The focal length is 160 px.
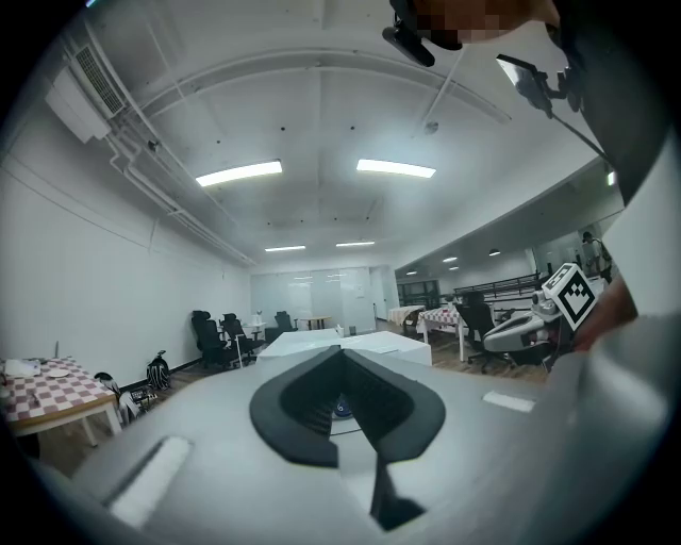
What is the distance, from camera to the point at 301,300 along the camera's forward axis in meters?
5.738

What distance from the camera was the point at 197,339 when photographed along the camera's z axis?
2.726 m

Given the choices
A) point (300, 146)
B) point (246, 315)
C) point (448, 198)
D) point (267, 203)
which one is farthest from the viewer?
point (246, 315)

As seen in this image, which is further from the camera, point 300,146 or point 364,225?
point 364,225

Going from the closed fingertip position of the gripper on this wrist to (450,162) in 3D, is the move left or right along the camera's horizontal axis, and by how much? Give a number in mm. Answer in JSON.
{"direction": "right", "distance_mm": 2297}

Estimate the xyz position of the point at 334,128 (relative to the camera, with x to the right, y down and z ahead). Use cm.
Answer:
(-9.5, -229.0, 208.8)

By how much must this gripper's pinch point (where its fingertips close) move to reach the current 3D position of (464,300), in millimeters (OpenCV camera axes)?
(1609, 342, 1670)

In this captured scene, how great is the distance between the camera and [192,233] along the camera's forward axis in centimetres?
291.2

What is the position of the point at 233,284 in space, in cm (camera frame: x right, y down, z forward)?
(-346.0, 46.3, 464.1)

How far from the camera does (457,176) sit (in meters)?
2.681

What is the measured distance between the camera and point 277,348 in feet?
4.821

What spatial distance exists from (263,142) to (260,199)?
173.2cm

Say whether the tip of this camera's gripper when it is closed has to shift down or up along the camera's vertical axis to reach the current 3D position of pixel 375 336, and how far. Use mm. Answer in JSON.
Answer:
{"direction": "down", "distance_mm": 232}

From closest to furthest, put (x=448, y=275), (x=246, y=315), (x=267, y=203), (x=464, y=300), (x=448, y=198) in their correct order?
(x=464, y=300) < (x=448, y=198) < (x=267, y=203) < (x=246, y=315) < (x=448, y=275)

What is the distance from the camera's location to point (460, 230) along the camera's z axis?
9.994 ft

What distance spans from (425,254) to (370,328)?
10.580 feet

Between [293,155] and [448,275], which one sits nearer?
[293,155]

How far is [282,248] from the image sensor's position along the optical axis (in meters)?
4.802

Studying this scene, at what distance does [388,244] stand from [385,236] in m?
0.386

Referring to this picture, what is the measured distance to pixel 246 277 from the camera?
18.238 ft

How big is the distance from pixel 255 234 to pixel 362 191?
12.792 feet

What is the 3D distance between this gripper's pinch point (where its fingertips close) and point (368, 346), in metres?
0.467

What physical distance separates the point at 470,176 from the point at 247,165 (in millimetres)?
3836

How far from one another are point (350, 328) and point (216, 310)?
4.241m

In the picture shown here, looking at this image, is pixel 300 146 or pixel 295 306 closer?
pixel 300 146

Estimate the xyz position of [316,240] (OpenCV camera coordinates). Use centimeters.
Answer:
(-92.0, -117.0, 606.1)

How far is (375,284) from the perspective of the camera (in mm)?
6223
